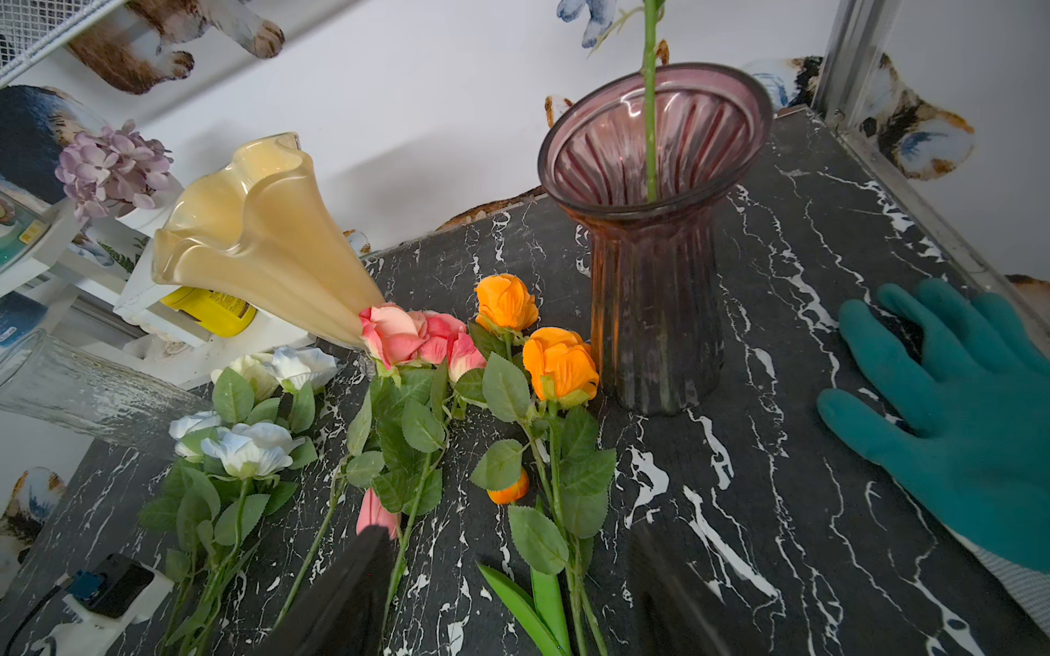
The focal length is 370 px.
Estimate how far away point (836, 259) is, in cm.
32.0
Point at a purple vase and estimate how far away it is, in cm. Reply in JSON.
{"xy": [654, 283], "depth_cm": 19.9}
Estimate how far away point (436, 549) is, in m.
0.322
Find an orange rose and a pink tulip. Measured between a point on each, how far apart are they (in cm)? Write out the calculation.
Orange rose: pixel (559, 363), depth ≈ 30.8 cm
Pink tulip: pixel (369, 511), depth ≈ 32.3 cm
Gap across the image ≈ 20.5 cm
Depth gap = 32.3 - 30.8 = 1.5 cm
Total distance = sqrt(gap across the image^2 + depth gap^2) = sqrt(20.5^2 + 1.5^2) = 20.6 cm
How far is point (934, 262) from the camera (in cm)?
29.0
